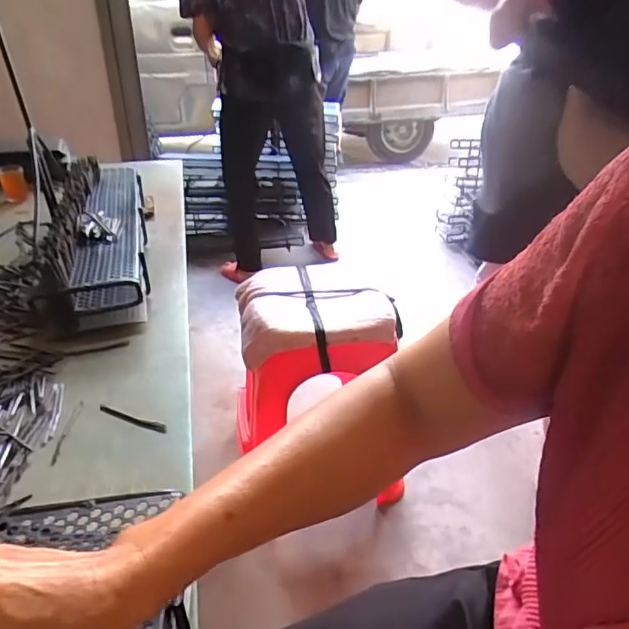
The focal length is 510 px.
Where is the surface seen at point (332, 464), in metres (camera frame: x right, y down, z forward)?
(0.012, 0.097, 0.331)

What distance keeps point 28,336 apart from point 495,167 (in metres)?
0.968

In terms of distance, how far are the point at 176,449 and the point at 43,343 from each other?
0.311 m

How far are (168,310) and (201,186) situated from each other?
184.6cm

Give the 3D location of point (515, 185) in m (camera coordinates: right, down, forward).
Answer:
(0.448, -0.288, 1.142)

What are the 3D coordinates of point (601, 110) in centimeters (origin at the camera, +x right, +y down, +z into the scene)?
(49.8, -35.4, 88.7)

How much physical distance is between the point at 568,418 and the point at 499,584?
0.713 feet

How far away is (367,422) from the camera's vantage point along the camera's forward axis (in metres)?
0.345

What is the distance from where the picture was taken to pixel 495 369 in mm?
285

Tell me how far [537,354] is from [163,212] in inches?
44.04

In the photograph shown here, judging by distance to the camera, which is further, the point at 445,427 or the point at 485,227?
the point at 485,227

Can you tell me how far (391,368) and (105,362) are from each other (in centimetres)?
48.6

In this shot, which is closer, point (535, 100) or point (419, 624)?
point (419, 624)

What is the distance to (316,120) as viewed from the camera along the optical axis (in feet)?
6.185

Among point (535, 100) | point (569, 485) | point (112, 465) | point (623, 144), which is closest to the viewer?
point (569, 485)

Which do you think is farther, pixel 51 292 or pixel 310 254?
pixel 310 254

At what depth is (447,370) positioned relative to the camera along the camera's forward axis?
0.352 meters

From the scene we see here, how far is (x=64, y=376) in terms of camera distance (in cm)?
66.5

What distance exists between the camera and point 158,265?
39.13 inches

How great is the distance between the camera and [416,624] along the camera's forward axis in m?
0.424

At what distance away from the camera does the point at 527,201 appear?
1164 millimetres

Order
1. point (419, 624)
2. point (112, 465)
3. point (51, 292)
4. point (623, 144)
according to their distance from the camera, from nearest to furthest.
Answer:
1. point (419, 624)
2. point (112, 465)
3. point (51, 292)
4. point (623, 144)

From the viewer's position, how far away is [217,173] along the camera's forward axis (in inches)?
100.93
